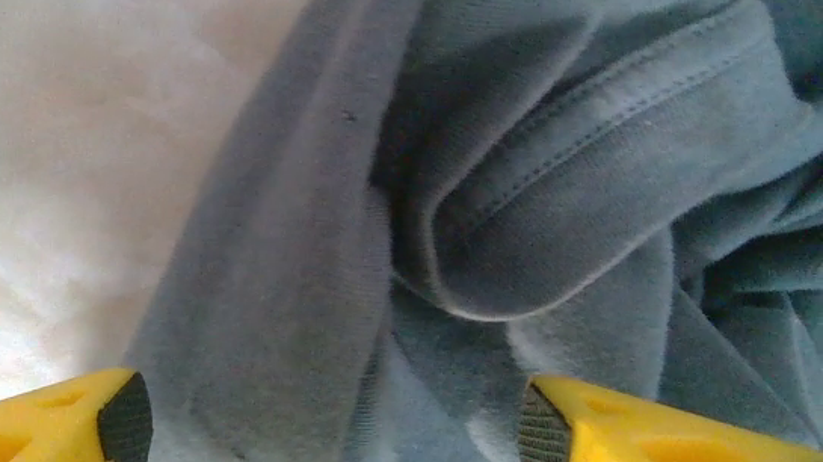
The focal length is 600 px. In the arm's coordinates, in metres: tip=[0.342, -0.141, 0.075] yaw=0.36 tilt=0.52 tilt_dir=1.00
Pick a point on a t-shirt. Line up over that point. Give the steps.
T-shirt: at (461, 197)
Going straight down, the gripper lands at: (334, 403)
Offset right in the image: about 0.029 m
Offset up in the image: about 0.030 m
Image right, in the arm's axes = (cos(yaw), sin(yaw)) = (cos(0.36), sin(0.36)) = (0.936, 0.352)
Image up, in the arm's axes = (-sin(yaw), cos(yaw)) = (-0.352, 0.936)
Move = offset right * image right + offset up * image up = 0.029 * (0.936, 0.352) + 0.030 * (-0.352, 0.936) = (0.017, 0.038) m
Goal = tip + move = (0.342, -0.141) + (0.017, 0.038) = (0.359, -0.103) m
Distance to move = sqrt(0.017^2 + 0.038^2) = 0.042 m
Lined up to begin with (within 0.02 m)? 0.042 >= 0.02, so no
